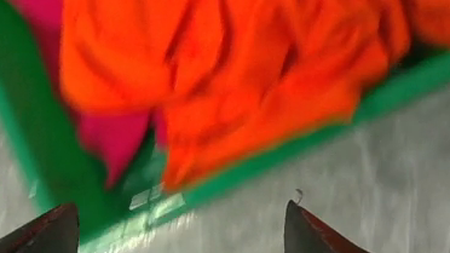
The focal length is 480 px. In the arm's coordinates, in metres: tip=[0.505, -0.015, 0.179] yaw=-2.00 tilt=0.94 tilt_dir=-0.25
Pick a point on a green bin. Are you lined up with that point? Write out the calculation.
Green bin: pixel (61, 172)
Spot straight below the gripper: (253, 196)
Offset right in the picture ~ -0.114 m
Offset up in the picture ~ 0.016 m
Picture right, in the arm's axes = (cos(yaw), sin(yaw)) = (cos(-2.00), sin(-2.00)) = (-0.416, -0.909)
Picture up, in the arm's axes = (-sin(yaw), cos(yaw)) = (0.909, -0.416)
Move = offset right * picture right + offset up * picture up = -0.114 * (-0.416, -0.909) + 0.016 * (0.909, -0.416) = (0.062, 0.097) m
Goal = tip + move = (0.505, -0.015) + (0.062, 0.097) = (0.567, 0.082) m
Length of the move = sqrt(0.062**2 + 0.097**2) = 0.115 m
Lined up (within 0.02 m)? 0.115 >= 0.02, so no
